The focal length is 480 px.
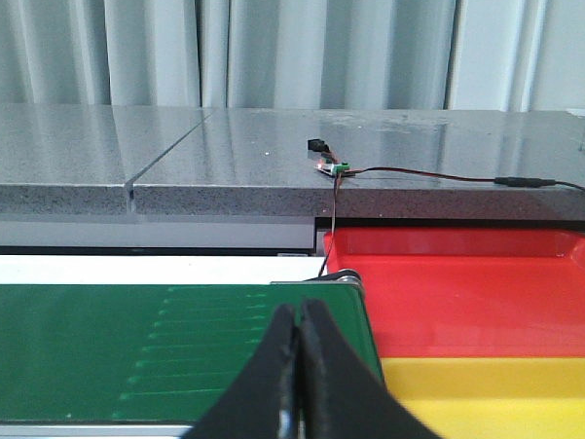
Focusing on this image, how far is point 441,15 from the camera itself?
3.702 feet

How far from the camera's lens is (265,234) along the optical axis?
0.61 metres

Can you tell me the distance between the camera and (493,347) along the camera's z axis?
439 millimetres

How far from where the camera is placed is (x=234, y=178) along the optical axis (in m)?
0.60

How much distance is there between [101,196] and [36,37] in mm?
798

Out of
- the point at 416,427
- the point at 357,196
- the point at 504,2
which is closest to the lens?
the point at 416,427

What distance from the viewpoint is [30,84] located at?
119.3 centimetres

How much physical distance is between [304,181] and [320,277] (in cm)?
19.4

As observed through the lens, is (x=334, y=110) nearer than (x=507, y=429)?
No

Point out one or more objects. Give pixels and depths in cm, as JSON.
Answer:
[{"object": "red tray", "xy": [473, 289], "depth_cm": 53.5}, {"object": "yellow tray", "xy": [502, 400], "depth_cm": 37.5}]

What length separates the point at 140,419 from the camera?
0.27 m

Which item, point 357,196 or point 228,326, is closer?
point 228,326

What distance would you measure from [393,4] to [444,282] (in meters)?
0.81

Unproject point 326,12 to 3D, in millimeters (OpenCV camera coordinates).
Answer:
(80, -487, 1120)

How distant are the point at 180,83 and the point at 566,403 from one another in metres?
1.03

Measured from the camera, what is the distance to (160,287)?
15.69 inches

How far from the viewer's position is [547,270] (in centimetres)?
58.0

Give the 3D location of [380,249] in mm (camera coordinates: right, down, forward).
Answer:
(111, 38, 605)
